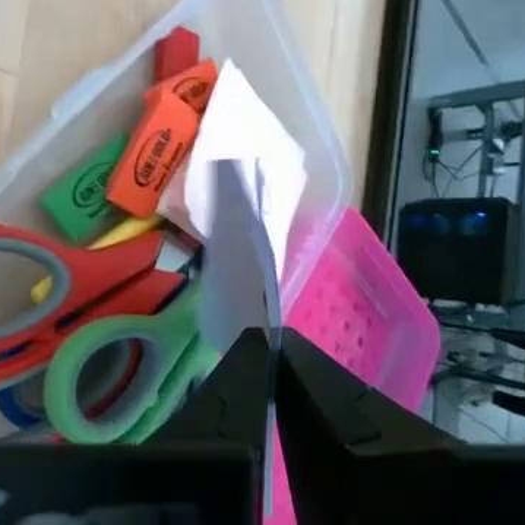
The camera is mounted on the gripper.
Since the orange eraser at column 164, row 135 won't move, the small green rectangular eraser at column 73, row 201 must go to the right in the image to meet it.
In order to be centred horizontally, the red eraser at column 177, row 47 would have to be shifted to the right.
Toward the small green rectangular eraser at column 73, row 201, the red eraser at column 177, row 47 must move in the image in this vertical direction: down.
the on-screen vertical direction for getting the orange eraser at column 164, row 135 to the red eraser at column 177, row 47 is up
